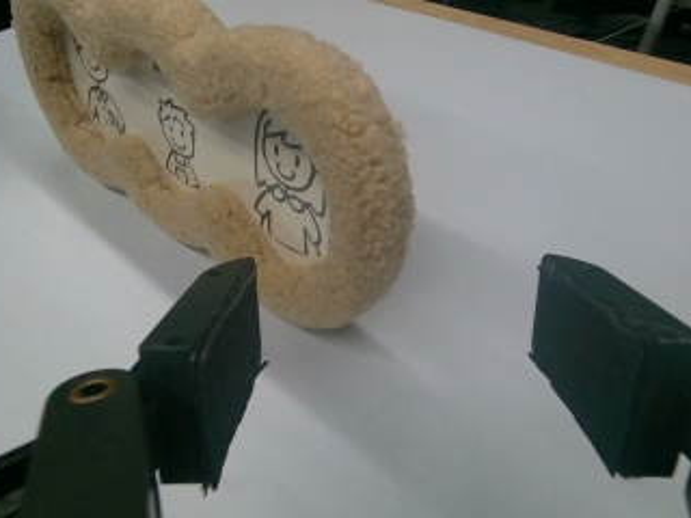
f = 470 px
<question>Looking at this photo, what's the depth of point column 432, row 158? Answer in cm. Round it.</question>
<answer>32 centimeters</answer>
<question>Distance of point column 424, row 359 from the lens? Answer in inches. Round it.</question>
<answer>9 inches</answer>
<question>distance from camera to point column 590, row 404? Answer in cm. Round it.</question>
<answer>8 centimeters</answer>
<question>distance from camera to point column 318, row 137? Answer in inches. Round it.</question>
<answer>6 inches</answer>
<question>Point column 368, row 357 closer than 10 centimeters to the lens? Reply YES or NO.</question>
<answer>NO</answer>
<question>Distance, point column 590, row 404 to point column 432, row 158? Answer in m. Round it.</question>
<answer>0.26 meters</answer>
